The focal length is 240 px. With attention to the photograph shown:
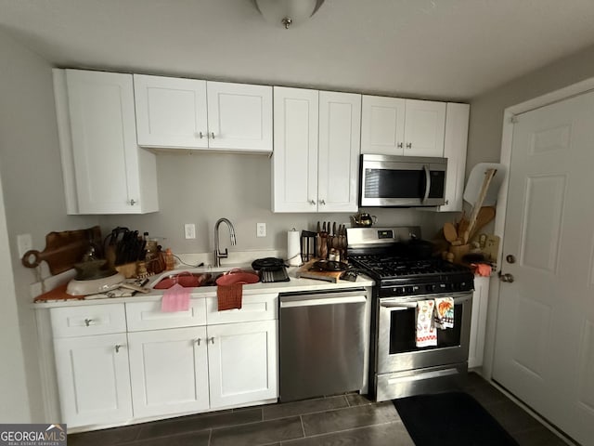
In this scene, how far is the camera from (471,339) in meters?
2.06

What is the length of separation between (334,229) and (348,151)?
71cm

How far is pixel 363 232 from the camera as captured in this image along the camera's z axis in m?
2.36

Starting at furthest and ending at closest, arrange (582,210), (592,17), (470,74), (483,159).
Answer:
(483,159) > (470,74) > (582,210) > (592,17)

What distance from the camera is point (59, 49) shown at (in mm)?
1438

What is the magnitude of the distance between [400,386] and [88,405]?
2.13 meters

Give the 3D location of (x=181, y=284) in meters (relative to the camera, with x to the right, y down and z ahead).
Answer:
(-0.90, 0.48, 1.88)

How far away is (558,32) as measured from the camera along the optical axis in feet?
4.22

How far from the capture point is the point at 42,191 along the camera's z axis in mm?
1486

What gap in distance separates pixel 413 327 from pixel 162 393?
5.92 feet

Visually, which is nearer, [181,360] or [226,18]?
[226,18]

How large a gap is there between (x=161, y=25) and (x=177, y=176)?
1.10 metres

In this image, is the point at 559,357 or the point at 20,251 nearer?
the point at 20,251

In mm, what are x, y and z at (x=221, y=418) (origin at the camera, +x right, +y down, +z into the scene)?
(-535, 1382, 1719)

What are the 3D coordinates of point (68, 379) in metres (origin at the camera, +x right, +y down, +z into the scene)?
(-1.41, 0.96, 1.50)

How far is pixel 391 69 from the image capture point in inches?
64.9

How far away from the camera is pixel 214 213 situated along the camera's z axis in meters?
2.20

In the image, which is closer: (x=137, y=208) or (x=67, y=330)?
(x=67, y=330)

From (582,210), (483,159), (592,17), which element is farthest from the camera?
(483,159)

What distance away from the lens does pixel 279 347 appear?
5.60ft

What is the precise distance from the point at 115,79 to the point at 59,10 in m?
0.54

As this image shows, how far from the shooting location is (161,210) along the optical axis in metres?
2.11

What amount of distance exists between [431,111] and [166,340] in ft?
8.84
